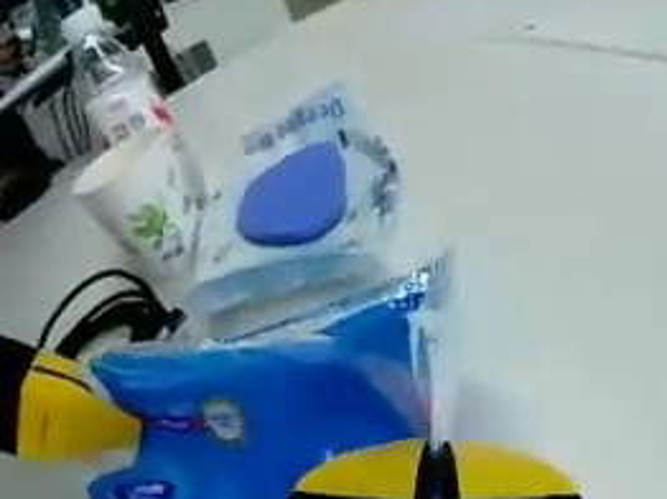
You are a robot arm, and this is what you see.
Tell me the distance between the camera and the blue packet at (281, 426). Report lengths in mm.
roughly 163 millimetres
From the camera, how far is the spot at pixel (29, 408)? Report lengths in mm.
roughly 155 millimetres
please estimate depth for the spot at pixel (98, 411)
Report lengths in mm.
roughly 171 millimetres
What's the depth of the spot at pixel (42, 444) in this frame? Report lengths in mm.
roughly 156 millimetres
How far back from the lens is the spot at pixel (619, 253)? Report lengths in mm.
roughly 205 millimetres
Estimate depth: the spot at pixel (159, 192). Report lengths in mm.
roughly 317 millimetres
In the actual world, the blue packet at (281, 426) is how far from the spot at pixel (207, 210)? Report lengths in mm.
roughly 232 millimetres
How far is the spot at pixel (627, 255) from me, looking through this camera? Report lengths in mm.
roughly 202 millimetres
